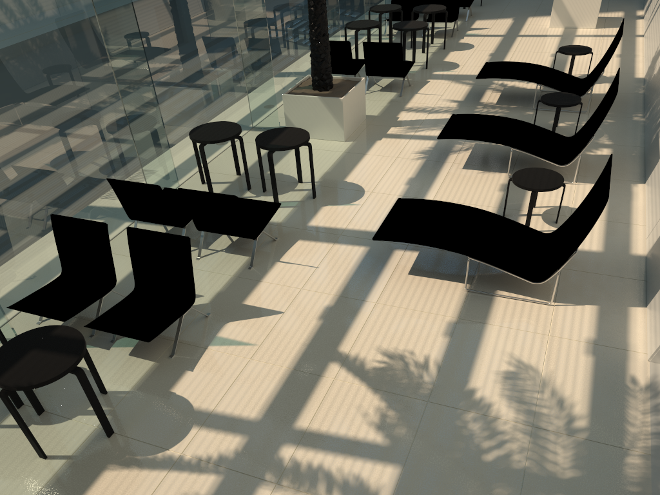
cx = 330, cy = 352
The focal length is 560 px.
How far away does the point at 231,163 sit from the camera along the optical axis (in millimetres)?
8372

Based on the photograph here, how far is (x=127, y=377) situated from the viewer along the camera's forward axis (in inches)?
198

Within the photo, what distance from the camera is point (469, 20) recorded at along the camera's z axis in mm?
13946

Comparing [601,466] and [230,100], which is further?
[230,100]

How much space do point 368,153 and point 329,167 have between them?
0.73 metres

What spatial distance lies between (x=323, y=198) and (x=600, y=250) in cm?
338

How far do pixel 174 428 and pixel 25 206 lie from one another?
299 centimetres

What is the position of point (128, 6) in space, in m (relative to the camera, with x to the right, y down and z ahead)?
(-2.07, -3.56, 5.79)

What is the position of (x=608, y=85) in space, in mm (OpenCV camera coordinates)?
(4873, -4672, 9846)

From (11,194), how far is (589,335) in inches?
222

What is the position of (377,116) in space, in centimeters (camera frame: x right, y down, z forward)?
(80, -396, 943)

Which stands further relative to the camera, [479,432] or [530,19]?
[530,19]

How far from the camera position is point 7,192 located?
545cm

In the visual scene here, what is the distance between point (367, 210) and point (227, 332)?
2.70 m

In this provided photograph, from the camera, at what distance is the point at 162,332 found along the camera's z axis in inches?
195

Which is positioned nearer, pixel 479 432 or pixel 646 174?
pixel 479 432

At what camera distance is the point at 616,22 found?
12.9 meters

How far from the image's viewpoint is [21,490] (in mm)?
4170

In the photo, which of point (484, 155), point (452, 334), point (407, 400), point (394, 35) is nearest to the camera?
point (407, 400)

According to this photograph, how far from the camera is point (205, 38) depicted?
7763 millimetres

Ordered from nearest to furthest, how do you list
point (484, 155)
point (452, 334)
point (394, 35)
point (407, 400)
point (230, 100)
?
point (407, 400), point (452, 334), point (484, 155), point (230, 100), point (394, 35)

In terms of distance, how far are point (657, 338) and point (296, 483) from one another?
3246 millimetres

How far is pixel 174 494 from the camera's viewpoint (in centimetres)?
406
